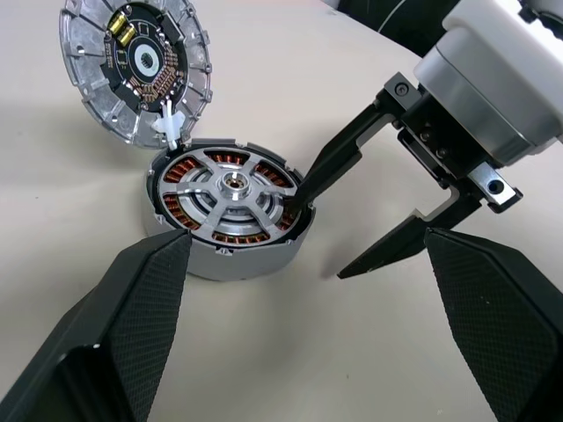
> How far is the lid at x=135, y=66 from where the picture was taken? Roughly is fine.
Roughly 0.17 m.
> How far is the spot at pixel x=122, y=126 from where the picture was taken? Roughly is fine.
Roughly 0.17 m.
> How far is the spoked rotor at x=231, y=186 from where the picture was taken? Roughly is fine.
Roughly 0.19 m.
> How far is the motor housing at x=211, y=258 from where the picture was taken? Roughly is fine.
Roughly 0.16 m.
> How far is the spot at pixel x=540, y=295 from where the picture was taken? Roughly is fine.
Roughly 0.06 m.
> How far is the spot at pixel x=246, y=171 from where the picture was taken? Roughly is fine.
Roughly 0.20 m.
